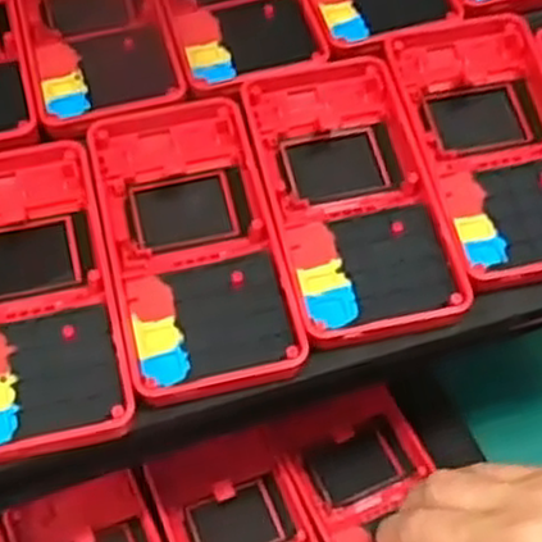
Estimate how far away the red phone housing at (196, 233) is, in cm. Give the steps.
Edges: (162, 106), (228, 392)
Physical span ≈ 11.1 cm
Apparent span = √((228 - 162)² + (392 - 106)²) = 294 px
Focal length ≈ 920 px
Depth = focal length × physical span / apparent span = 920 × 11.1 / 294 = 34.7 cm
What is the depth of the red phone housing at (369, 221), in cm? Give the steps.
Edges: (314, 63), (395, 335)
Physical span ≈ 11.0 cm
Apparent span = √((395 - 314)² + (335 - 63)²) = 284 px
Depth = focal length × physical span / apparent span = 920 × 11.0 / 284 = 35.6 cm
